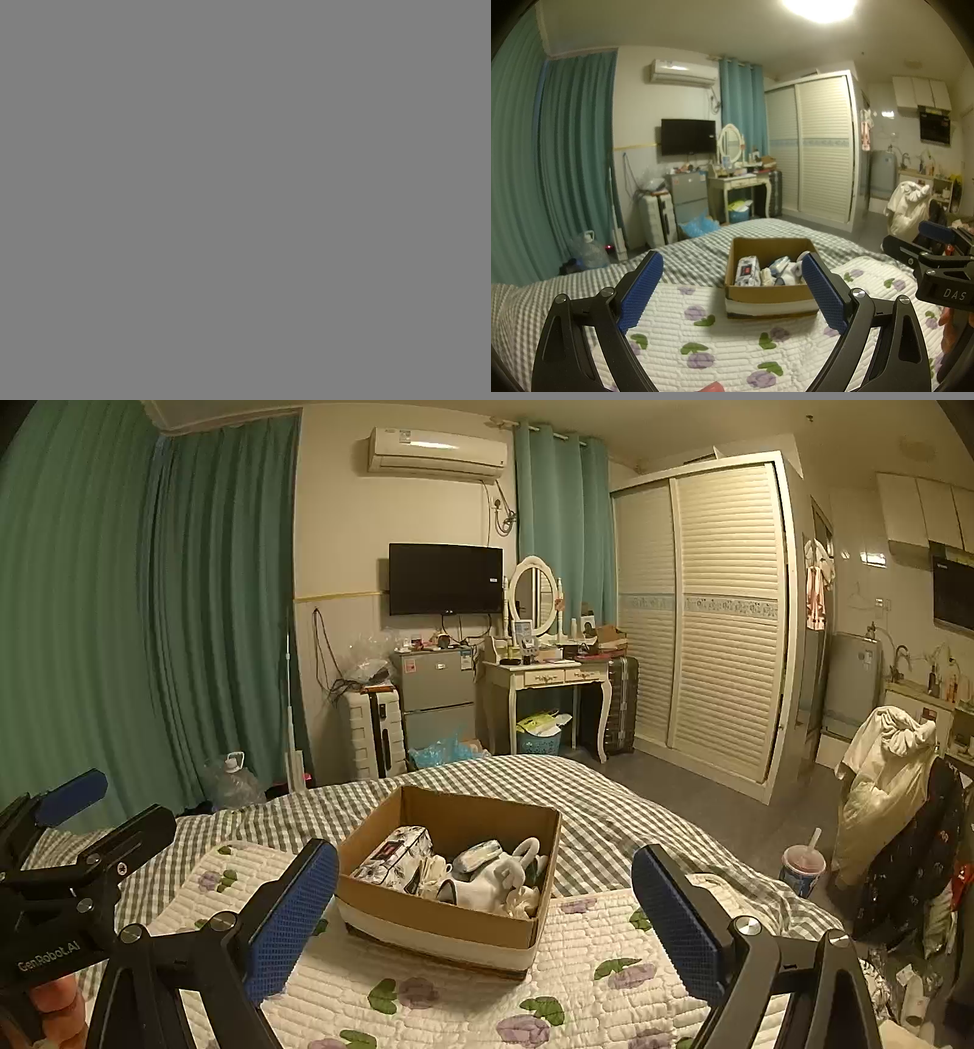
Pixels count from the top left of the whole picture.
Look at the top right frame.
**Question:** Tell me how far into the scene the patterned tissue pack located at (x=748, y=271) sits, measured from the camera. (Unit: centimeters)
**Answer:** 37.6 cm

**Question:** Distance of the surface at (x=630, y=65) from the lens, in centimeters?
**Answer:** 148.3 cm

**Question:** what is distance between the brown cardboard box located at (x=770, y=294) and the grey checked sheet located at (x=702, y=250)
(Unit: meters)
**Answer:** 0.335 m

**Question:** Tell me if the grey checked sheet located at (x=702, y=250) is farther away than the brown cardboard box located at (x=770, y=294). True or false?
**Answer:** True

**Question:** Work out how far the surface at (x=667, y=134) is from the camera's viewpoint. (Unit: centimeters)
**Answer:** 189.7 cm

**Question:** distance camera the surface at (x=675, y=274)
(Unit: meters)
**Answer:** 0.460 m

